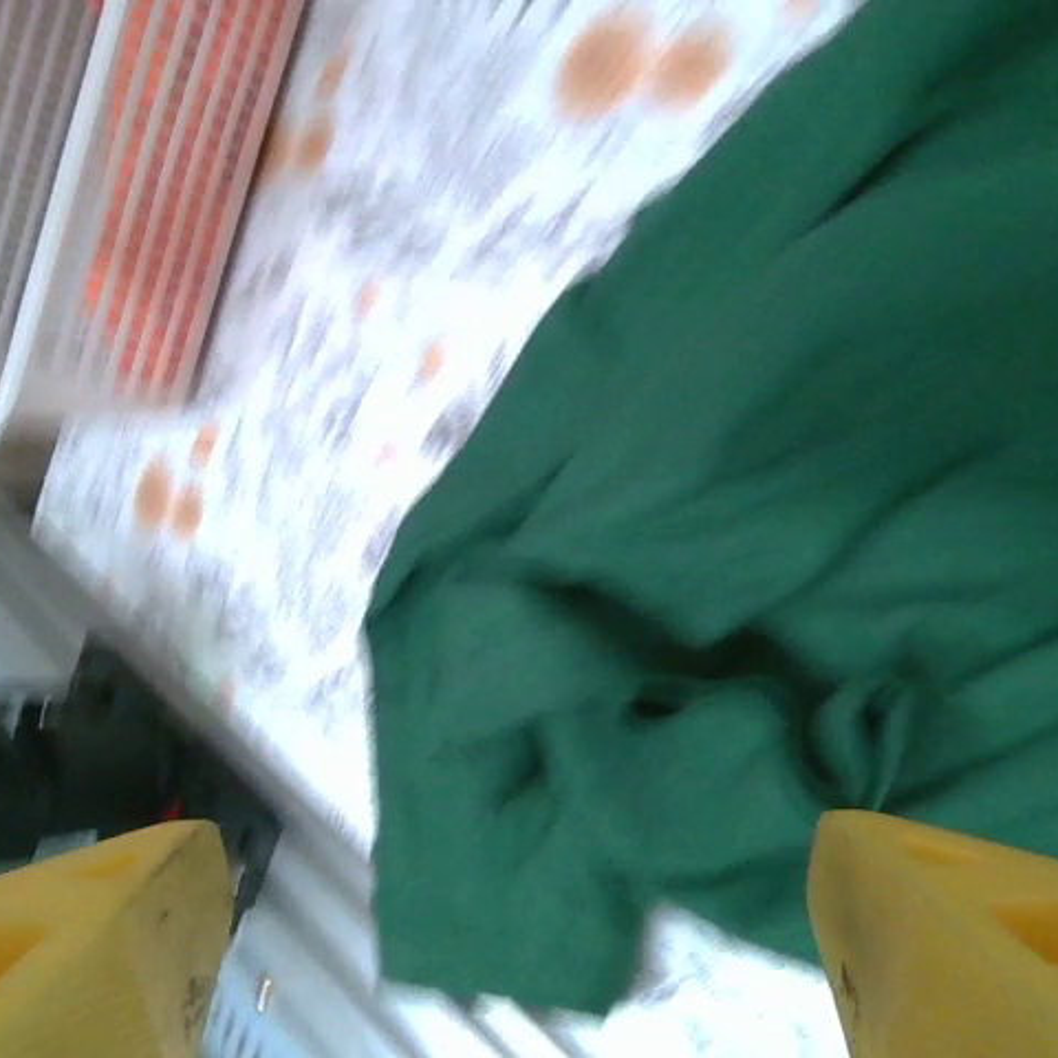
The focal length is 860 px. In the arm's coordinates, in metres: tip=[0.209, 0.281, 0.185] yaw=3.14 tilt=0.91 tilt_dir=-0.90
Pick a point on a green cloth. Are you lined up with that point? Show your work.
Green cloth: pixel (818, 519)
Going straight down, the gripper lands at: (915, 777)
Offset right in the image ≈ -0.018 m
Offset up in the image ≈ 0.070 m
Image right, in the arm's axes = (cos(yaw), sin(yaw)) = (cos(3.14), sin(3.14)) = (-1.000, 0.002)
Image up, in the arm's axes = (-sin(yaw), cos(yaw)) = (-0.002, -1.000)
Move = offset right × image right + offset up × image up = -0.018 × (-1.000, 0.002) + 0.070 × (-0.002, -1.000) = (0.018, -0.070) m
New position = tip + move = (0.209, 0.281) + (0.018, -0.070) = (0.227, 0.211) m
Length of the move = √(0.018² + (-0.070)²) = 0.072 m
Lined up (within 0.02 m)? 0.072 ≥ 0.02, so no
